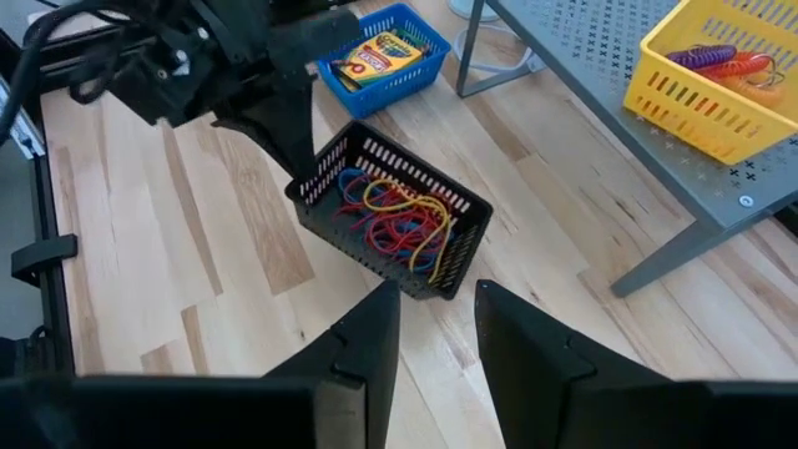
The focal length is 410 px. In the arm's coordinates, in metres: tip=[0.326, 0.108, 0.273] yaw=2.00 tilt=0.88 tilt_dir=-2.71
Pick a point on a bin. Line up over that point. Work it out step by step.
Bin: at (393, 213)
Spot straight below the gripper: (416, 409)
Error right in the image ≈ -0.021 m
Error up in the image ≈ 0.170 m
Image right, in the arm's axes = (cos(yaw), sin(yaw)) = (cos(2.00), sin(2.00)) = (-0.416, 0.909)
Image up, in the arm's axes = (-sin(yaw), cos(yaw)) = (-0.909, -0.416)
Move = error right · image right + error up · image up = -0.021 · (-0.416, 0.909) + 0.170 · (-0.909, -0.416) = (-0.146, -0.090) m
Goal = tip + move = (0.326, 0.108) + (-0.146, -0.090) = (0.180, 0.018) m
Length of the move = √((-0.146)² + (-0.090)²) = 0.172 m
Lined up already (within 0.02 m)? 0.172 ≥ 0.02, so no
